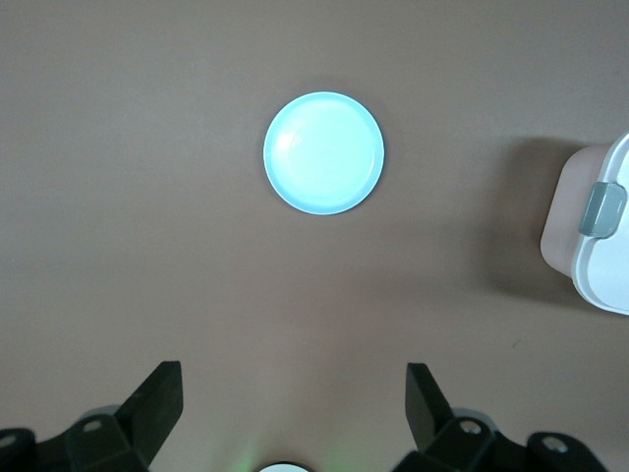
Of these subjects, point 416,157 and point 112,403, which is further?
point 112,403

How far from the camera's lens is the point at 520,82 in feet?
1.871

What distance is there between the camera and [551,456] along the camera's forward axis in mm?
92

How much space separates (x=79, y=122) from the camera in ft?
2.005

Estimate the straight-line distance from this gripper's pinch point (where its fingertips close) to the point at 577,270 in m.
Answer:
0.454

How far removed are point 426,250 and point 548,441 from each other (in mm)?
540

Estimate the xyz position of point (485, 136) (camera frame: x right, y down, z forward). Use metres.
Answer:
(0.259, -0.161, 0.587)

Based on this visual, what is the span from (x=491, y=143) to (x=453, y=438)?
1.895ft

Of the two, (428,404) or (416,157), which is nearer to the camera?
(428,404)

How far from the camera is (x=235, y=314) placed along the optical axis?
0.658 meters

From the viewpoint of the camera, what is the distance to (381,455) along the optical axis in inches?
27.36

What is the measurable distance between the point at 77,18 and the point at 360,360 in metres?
0.713

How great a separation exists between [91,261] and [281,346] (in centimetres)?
35.9

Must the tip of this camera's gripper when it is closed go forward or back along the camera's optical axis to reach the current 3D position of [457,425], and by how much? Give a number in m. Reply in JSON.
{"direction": "back", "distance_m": 0.057}

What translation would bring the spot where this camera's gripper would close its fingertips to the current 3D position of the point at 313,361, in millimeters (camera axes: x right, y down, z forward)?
(2, 150, 503)

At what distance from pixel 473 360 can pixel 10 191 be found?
838 mm

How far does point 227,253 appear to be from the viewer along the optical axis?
63.9 cm

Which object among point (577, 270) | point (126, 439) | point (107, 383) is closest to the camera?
point (126, 439)

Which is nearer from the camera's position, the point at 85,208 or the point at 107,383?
the point at 85,208

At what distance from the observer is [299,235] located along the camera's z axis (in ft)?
2.060

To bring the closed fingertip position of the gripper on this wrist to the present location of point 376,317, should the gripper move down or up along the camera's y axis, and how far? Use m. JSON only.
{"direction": "down", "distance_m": 0.068}

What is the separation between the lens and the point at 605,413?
0.658 m

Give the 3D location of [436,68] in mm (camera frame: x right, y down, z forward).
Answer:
(180, -260, 572)

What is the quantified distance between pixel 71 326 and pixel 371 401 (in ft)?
1.813

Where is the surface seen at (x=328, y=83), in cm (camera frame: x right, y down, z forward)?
(1.7, -24.2, 58.4)

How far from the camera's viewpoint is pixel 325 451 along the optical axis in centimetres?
69.9

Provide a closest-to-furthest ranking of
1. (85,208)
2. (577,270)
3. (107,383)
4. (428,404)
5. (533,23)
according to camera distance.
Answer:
(428,404) < (577,270) < (533,23) < (85,208) < (107,383)
